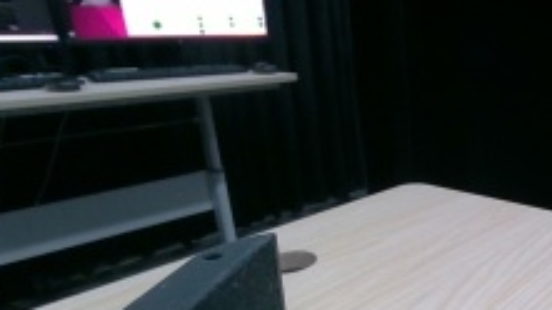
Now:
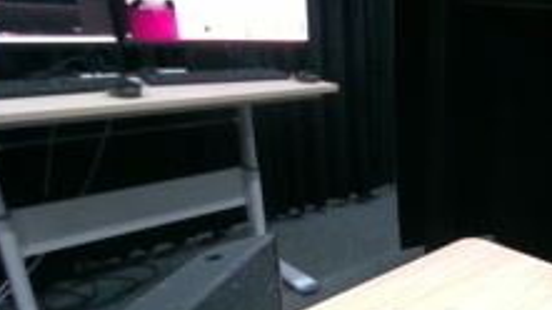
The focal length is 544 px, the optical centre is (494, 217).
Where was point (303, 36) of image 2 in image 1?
[261, 30]
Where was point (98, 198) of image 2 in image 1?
[51, 207]
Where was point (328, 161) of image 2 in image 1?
[302, 163]
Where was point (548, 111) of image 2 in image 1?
[514, 82]
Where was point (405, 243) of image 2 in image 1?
hidden
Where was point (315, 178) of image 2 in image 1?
[289, 182]
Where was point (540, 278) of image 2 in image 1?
[483, 212]
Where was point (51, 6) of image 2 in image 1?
out of view
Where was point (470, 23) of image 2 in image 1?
out of view
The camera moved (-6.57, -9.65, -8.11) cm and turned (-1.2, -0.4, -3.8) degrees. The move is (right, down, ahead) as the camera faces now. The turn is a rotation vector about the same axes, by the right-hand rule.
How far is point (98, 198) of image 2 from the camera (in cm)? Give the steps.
Match in image 1: (51, 207)
Lens distortion: too large to triangulate
Depth ≈ 174.6 cm
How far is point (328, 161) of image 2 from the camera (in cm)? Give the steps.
Match in image 1: (302, 163)
Lens distortion: small
Without the rotation = (302, 163) rotated by (1.2, 0.4, 3.8) degrees = (310, 139)
Parallax in y = 139 − 161 = -22 px
Pixels from centre = 139 − 217 = -78 px
Depth = (focal length × move down − pixels from centre × move ahead) / parallax = (544 × (-9.65) − (-78) × (-8.11)) / (-22) = (-5249.6 − 632.58) / (-22) = -5882.18 / (-22) = 267.4 cm
